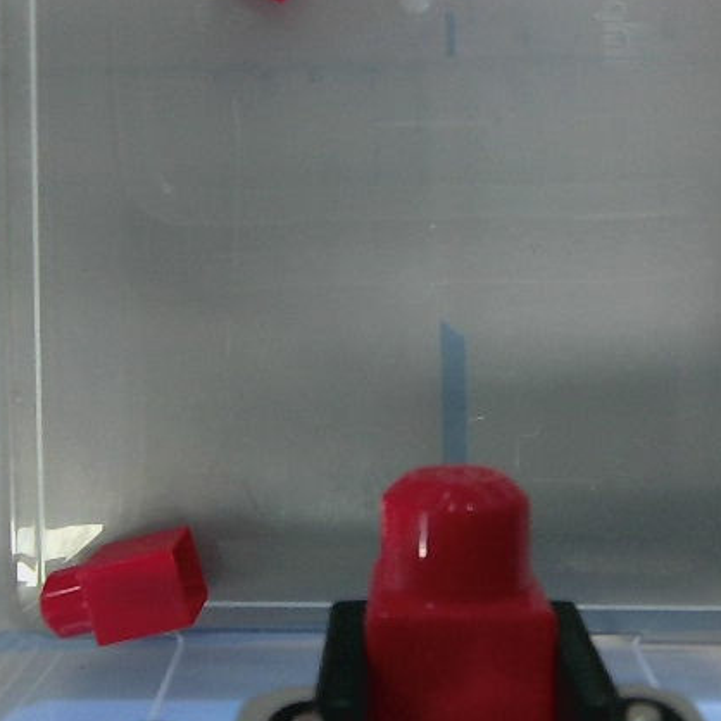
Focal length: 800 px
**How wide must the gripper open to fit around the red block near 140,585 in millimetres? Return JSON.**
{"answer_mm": 38}

